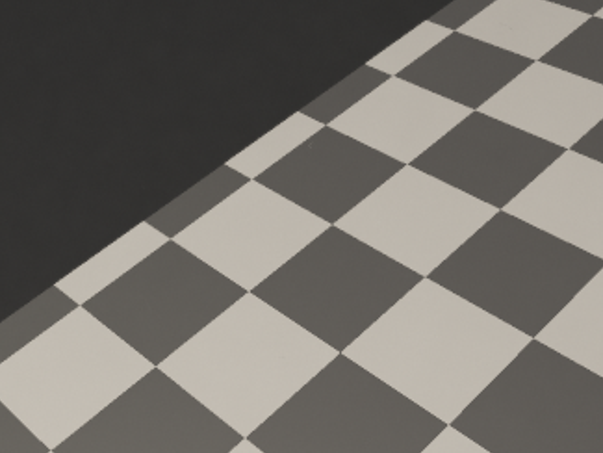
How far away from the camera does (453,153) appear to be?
465 mm

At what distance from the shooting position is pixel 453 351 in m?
0.372

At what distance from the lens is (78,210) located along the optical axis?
1456 mm

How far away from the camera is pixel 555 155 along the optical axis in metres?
0.456

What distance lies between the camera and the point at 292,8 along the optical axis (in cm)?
184.9

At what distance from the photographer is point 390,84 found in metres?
0.515

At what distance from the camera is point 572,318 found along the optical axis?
37.9 cm
